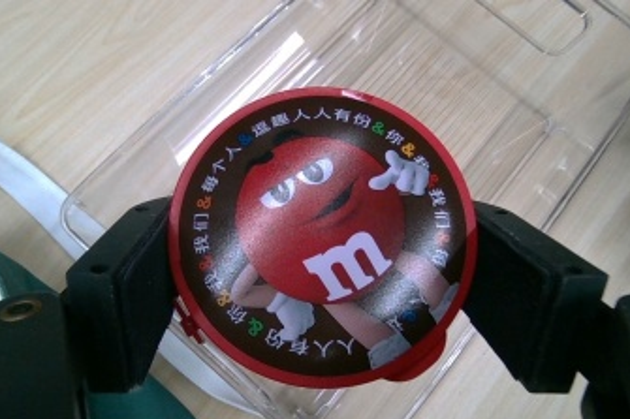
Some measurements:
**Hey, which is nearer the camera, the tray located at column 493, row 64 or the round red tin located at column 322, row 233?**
round red tin

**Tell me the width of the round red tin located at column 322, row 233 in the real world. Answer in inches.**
2.4

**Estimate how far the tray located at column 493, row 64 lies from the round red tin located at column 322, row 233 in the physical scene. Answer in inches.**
10.8

